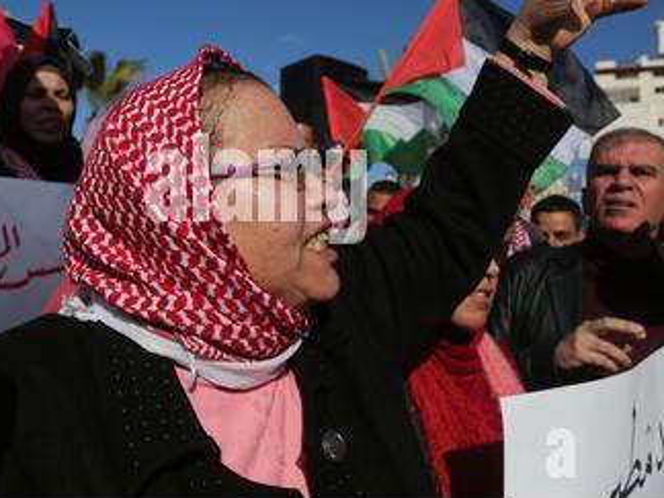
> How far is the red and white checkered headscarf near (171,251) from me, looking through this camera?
Roughly 94 centimeters from the viewpoint.
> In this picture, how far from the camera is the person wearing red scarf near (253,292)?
Somewhere near 94 centimeters.
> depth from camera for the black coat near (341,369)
Depth: 101 centimeters.
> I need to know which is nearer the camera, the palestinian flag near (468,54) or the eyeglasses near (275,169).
Should be the eyeglasses.
